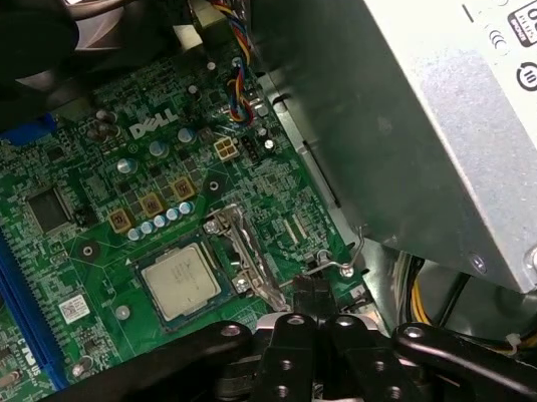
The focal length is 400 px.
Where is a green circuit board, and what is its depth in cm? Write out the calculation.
Pixel: (55, 190)
Edge pixels: (29, 285), (291, 147)
Size in the image = √((291 - 29)² + (285 - 147)²) = 296 px
Actual size ≈ 15.9 cm
Depth = focal length × actual size / size in the image = 400 × 15.9 / 296 = 21.5 cm
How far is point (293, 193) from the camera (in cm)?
22.6
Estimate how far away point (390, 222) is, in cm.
15.4
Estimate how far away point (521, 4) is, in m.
0.090
